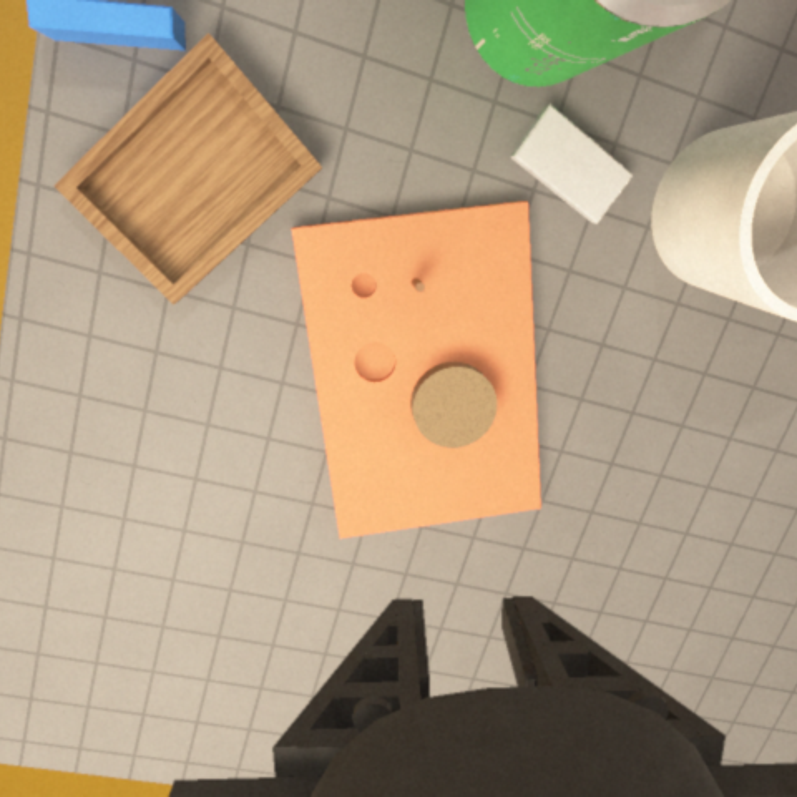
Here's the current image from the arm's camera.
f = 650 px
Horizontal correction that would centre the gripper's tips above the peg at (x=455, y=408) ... 3.7cm
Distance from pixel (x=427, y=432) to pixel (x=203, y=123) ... 17.0cm
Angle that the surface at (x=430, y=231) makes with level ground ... 0°
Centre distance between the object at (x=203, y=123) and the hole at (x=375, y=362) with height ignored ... 11.5cm
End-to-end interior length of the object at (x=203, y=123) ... 7.7cm
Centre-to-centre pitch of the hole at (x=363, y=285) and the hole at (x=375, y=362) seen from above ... 3.7cm
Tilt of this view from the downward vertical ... 19°
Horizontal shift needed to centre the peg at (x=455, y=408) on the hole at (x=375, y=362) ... 4.4cm
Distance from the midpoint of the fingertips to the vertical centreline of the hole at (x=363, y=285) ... 4.2cm
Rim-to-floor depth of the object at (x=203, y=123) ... 0.8cm
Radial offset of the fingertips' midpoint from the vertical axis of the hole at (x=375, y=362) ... 0.6cm
